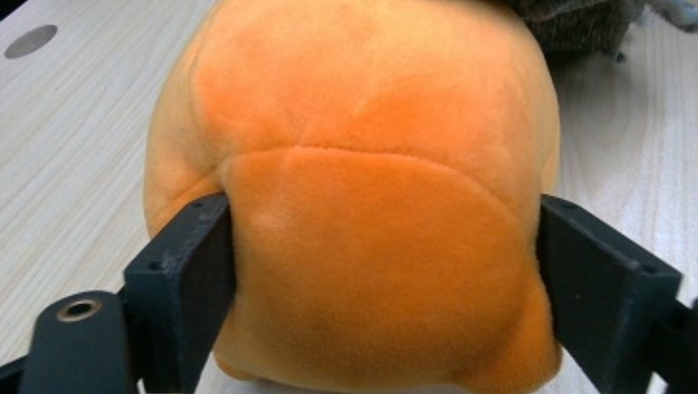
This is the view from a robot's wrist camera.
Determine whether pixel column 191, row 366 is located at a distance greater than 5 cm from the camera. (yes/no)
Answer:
yes
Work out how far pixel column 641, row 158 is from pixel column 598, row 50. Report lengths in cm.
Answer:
7 cm
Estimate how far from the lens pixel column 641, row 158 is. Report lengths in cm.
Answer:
17 cm
